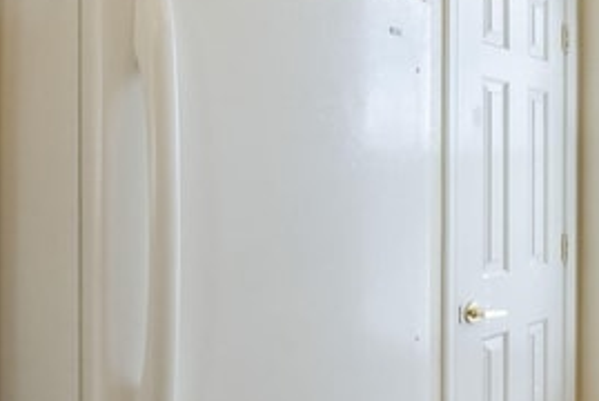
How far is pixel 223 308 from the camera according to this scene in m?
1.07

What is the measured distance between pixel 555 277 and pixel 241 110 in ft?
5.20

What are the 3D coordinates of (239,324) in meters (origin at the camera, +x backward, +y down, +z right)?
(-1.09, 0.19, -0.08)

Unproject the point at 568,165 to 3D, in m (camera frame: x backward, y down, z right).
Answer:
(-2.29, -0.12, 0.97)

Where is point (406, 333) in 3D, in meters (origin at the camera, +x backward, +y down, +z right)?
(-1.36, 0.27, 0.22)

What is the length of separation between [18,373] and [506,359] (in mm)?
1387

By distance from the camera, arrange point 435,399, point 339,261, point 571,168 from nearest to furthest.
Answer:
point 339,261
point 435,399
point 571,168

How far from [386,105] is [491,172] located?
31.5 inches

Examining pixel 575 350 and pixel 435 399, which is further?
pixel 575 350

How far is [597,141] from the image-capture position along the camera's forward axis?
7.49 feet

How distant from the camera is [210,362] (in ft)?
3.49

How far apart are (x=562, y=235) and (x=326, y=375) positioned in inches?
55.0

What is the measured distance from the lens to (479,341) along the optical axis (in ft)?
6.44

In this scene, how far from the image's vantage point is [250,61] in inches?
43.2

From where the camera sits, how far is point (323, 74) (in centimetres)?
120

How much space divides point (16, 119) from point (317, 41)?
0.49 meters

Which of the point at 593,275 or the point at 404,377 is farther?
the point at 593,275

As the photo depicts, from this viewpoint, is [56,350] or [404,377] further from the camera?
[404,377]

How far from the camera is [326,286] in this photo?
1.21m

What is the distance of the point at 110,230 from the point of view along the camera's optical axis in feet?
3.29

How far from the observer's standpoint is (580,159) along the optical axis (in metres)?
2.34

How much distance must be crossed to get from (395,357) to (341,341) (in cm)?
16

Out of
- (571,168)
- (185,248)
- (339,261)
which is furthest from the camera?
(571,168)
